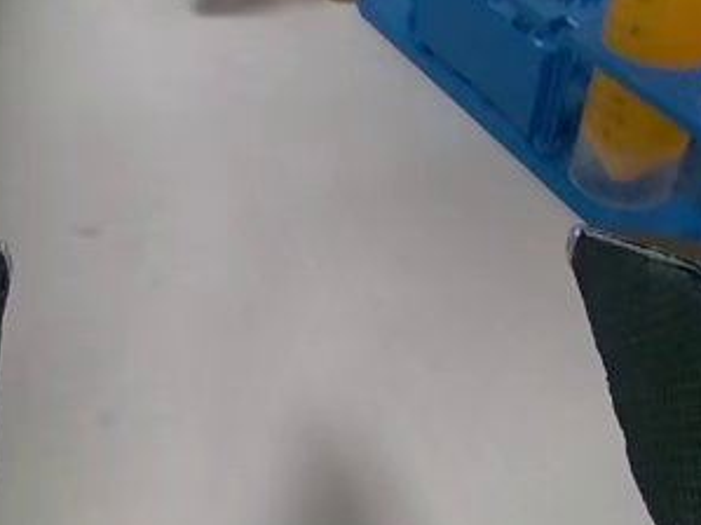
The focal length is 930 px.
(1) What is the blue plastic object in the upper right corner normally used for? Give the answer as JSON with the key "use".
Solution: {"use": "holding tubes upright"}
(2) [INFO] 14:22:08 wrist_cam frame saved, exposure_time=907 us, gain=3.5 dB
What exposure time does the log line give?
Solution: 907 us
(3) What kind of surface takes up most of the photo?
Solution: It is a plain, pale whitish-grey flat surface.
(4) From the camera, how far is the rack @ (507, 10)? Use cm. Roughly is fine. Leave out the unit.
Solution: 26
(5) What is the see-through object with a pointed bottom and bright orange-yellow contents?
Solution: a plastic conical tube
